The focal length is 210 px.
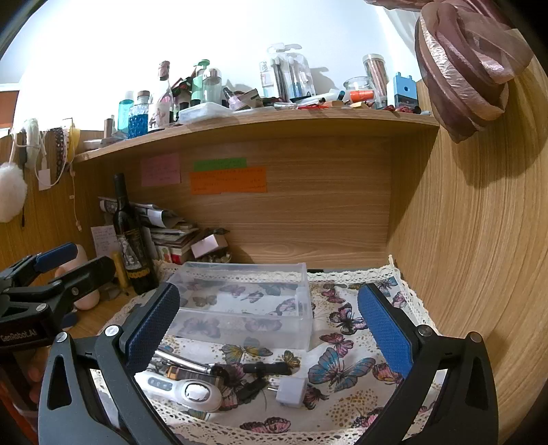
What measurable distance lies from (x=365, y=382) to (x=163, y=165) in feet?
2.170

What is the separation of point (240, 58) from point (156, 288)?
0.634 metres

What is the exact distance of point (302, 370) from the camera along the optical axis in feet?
0.809

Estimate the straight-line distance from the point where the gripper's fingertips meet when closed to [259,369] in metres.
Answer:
0.189

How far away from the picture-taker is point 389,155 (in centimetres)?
43.9

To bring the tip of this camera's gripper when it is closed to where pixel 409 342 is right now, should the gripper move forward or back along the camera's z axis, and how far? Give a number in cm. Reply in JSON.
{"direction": "back", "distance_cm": 7.2}

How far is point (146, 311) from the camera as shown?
77 millimetres

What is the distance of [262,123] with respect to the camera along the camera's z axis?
283 mm

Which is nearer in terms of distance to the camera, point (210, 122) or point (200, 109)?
point (200, 109)

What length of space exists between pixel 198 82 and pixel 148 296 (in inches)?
19.81

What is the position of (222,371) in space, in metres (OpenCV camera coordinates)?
(-0.062, 0.192, 0.229)

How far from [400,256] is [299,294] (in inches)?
9.68

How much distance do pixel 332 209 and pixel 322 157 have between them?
13.1 centimetres

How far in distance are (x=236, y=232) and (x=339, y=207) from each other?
0.902 ft

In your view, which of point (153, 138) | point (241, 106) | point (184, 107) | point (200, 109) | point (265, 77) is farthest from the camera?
point (265, 77)

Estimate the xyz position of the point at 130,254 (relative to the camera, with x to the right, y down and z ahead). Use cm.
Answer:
(-31.5, 6.2, 40.4)

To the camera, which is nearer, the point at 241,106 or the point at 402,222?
the point at 241,106

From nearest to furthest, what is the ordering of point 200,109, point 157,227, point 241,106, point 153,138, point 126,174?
point 200,109 → point 241,106 → point 153,138 → point 157,227 → point 126,174

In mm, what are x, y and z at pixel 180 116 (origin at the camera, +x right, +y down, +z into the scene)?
(-131, -164, 263)

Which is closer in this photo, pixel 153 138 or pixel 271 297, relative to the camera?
pixel 153 138

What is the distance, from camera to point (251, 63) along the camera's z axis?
0.437 metres

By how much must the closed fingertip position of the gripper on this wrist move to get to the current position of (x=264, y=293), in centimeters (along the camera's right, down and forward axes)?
(-1.1, 10.7, 31.2)

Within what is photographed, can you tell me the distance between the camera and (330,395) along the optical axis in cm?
19.6

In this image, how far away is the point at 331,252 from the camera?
0.538 m

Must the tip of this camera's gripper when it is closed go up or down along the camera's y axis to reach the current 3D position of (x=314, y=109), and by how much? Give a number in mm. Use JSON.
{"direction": "up", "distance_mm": 198}

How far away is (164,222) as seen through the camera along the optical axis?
479 mm

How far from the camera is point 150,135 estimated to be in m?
0.295
